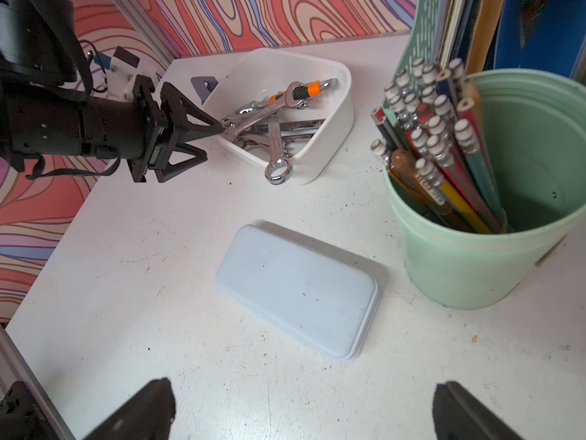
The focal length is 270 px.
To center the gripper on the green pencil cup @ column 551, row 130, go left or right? right
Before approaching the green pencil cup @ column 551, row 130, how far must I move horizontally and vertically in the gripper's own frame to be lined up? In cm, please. 14.5 cm to the right, 7.1 cm up
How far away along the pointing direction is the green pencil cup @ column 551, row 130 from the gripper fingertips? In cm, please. about 11.4 cm
